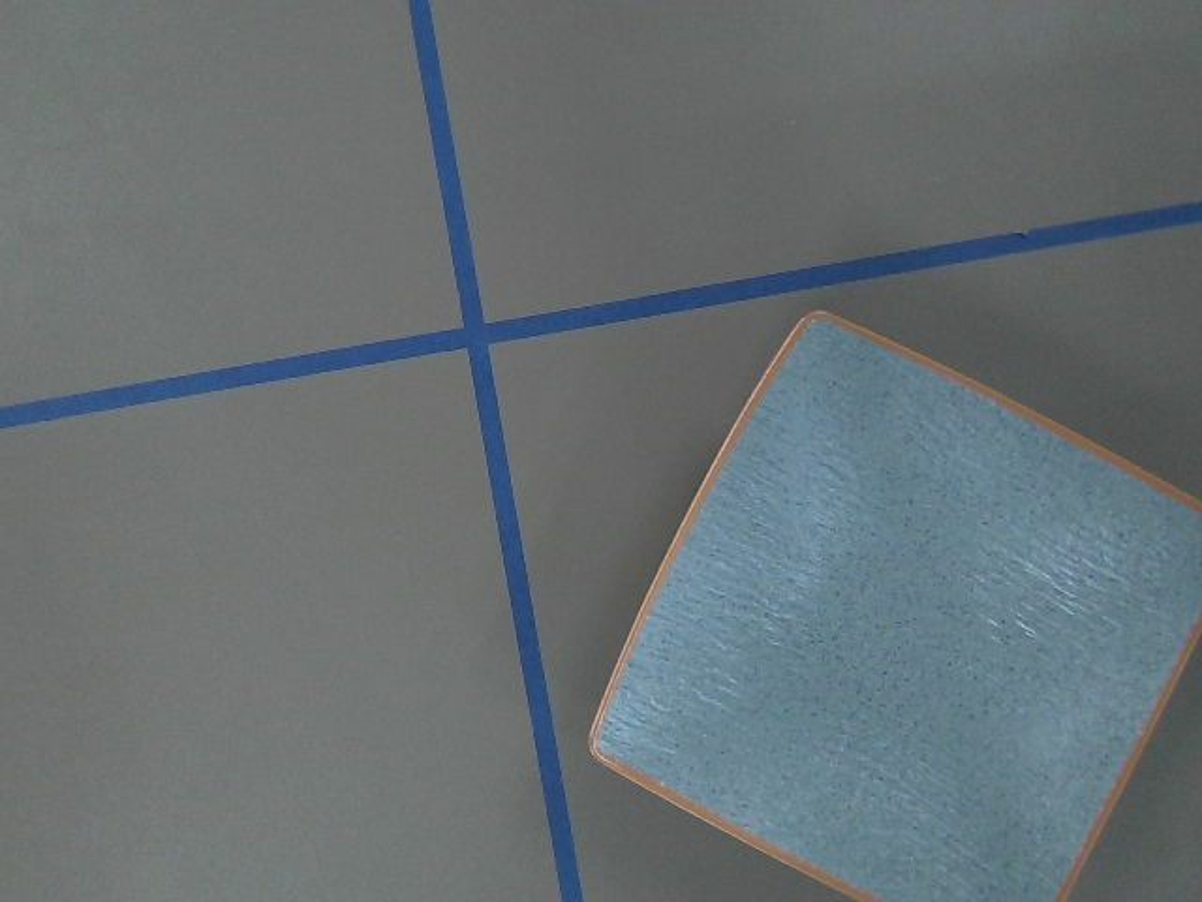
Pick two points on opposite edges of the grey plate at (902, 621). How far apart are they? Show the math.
Real size ~ 21.4 cm
Edges: (796, 869), (1027, 409)
Size in the image = sqrt((1027 - 796)**2 + (869 - 409)**2) = 515 px
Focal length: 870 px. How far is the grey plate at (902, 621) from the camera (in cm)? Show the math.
Depth = focal length * real size / size in the image = 870 * 21.4 / 515 = 36.2 cm
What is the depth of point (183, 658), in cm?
42.2
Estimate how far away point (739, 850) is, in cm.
42.3
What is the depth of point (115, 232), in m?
0.424
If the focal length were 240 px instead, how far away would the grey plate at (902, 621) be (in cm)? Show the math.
Depth = focal length * real size / size in the image = 240 * 21.4 / 515 = 10.0 cm
